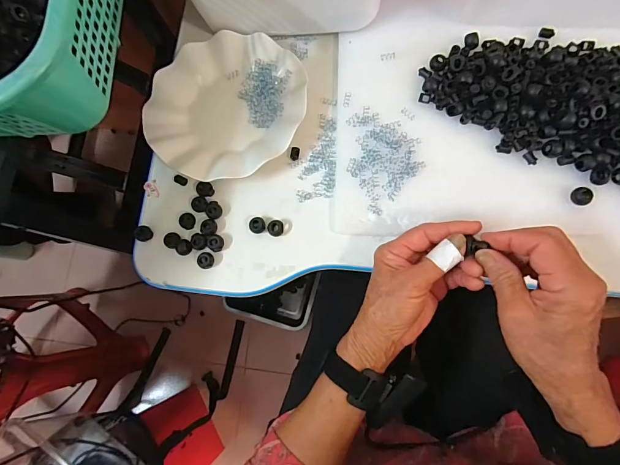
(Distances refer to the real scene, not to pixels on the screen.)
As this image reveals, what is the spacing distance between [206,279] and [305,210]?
0.430 feet

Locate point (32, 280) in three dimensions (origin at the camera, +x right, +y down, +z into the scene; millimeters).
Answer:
(-922, 160, 1176)

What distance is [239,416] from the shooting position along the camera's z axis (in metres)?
0.97

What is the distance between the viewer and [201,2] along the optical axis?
1.281 feet

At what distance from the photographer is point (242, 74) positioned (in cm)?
42.9

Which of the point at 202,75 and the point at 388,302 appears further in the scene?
the point at 202,75

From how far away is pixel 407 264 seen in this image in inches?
12.69

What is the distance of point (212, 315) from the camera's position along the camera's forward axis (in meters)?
1.04

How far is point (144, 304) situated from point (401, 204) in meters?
1.14

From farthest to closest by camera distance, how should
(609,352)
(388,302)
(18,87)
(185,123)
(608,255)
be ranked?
(609,352) > (185,123) > (608,255) > (388,302) > (18,87)

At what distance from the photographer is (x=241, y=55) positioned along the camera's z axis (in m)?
0.43

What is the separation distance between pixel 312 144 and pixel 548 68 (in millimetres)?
253

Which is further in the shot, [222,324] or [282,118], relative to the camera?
[222,324]

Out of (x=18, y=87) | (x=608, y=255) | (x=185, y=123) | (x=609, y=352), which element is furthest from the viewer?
(x=609, y=352)

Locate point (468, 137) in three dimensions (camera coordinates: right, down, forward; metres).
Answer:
(0.168, -0.101, 0.375)

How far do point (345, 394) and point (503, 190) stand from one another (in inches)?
10.03

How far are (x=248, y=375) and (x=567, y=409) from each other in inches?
34.39

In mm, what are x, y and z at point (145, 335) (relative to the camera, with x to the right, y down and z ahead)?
(-479, 301, 1030)

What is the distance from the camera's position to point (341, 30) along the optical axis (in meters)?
0.41

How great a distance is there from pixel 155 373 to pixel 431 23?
1081 millimetres

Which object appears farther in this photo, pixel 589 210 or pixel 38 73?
pixel 589 210

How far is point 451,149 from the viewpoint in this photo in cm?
37.4

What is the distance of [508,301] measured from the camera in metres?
0.27
